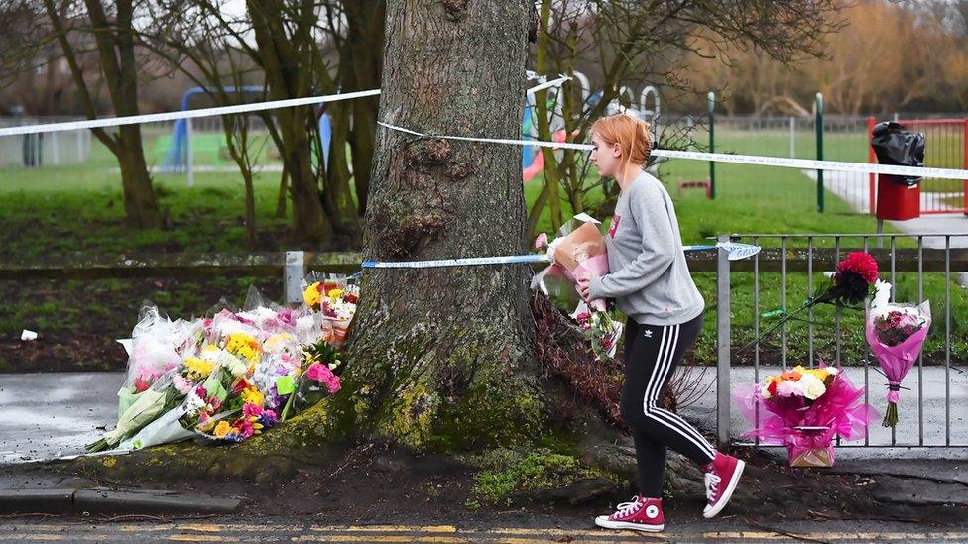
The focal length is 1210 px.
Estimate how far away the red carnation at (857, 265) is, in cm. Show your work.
Edge pixels: (835, 271), (878, 271)
Actual size ≈ 20.8 cm
Size in pixels = 878 - 835 = 43 px
Distance = focal length · actual size / size in pixels = 1210 · 20.8 / 43 = 585.3 cm
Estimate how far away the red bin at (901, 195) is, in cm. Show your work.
Edge pixels: (898, 176), (898, 221)
Actual size ≈ 25.9 cm
Size in pixels = 221 - 176 = 45 px
Distance = focal length · actual size / size in pixels = 1210 · 25.9 / 45 = 696.4 cm
